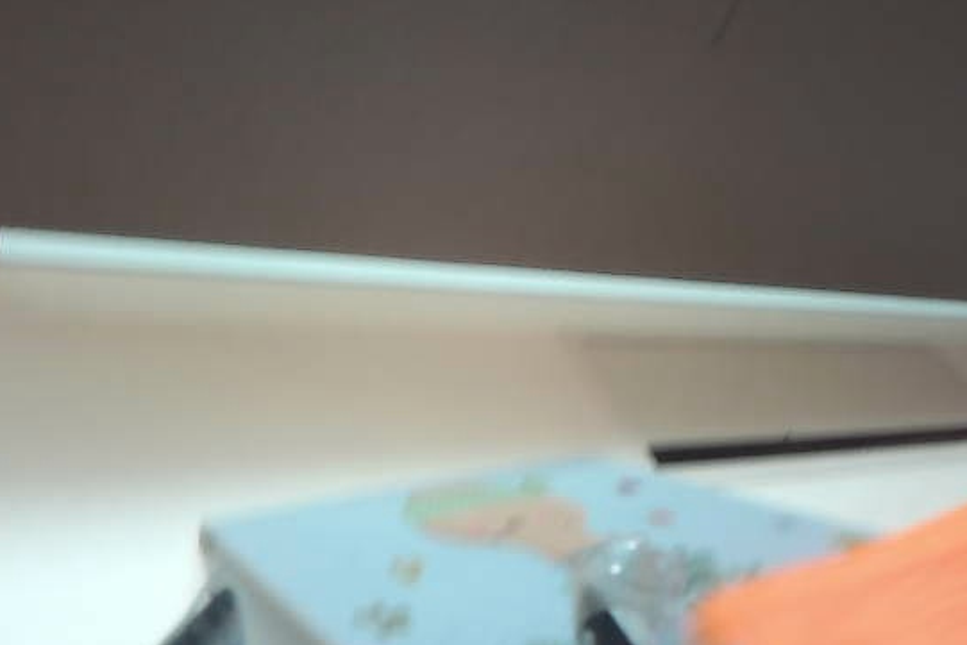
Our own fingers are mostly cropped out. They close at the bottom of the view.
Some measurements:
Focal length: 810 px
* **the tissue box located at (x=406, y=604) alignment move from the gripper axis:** left by 1 cm, then down by 11 cm
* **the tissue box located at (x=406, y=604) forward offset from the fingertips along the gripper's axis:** 10 cm
